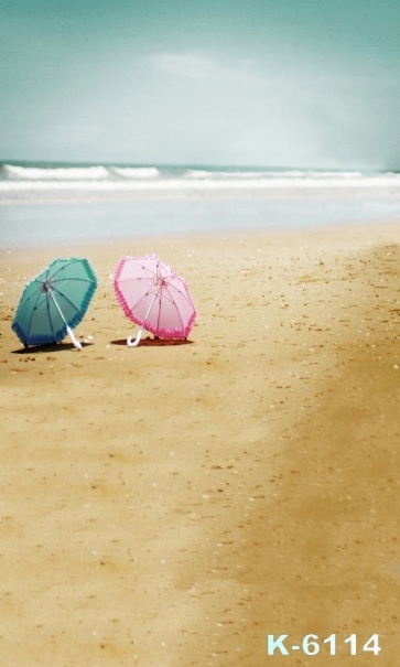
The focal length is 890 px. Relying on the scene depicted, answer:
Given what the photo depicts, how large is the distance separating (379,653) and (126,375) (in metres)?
4.13

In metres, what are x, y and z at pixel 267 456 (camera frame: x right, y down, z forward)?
(0.42, 0.76, 5.51)

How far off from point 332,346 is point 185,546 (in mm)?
4076

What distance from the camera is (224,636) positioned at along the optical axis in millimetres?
3664

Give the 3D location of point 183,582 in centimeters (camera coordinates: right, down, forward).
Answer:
(-7, 113, 404)

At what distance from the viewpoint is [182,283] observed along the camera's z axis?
8.69 meters

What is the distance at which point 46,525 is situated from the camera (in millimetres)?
4539

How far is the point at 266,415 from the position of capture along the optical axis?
6293mm

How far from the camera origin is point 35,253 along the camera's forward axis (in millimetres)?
15352

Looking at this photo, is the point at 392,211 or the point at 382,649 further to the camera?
the point at 392,211

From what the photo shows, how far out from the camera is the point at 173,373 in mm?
7383

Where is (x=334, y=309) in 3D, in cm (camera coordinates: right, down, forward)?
(147, -26, 974)

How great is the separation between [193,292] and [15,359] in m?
3.57

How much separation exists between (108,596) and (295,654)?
86cm

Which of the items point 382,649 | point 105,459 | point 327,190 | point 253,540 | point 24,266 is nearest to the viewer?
point 382,649

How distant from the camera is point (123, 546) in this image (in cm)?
434

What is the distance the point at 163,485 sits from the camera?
506 cm

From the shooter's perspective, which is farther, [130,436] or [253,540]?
[130,436]

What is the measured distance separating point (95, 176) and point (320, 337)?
49759 millimetres

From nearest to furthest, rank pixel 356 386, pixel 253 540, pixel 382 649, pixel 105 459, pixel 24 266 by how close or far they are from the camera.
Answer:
pixel 382 649 < pixel 253 540 < pixel 105 459 < pixel 356 386 < pixel 24 266

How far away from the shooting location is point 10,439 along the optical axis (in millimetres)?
5766

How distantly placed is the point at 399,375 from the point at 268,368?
1084mm

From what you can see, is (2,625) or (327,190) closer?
(2,625)
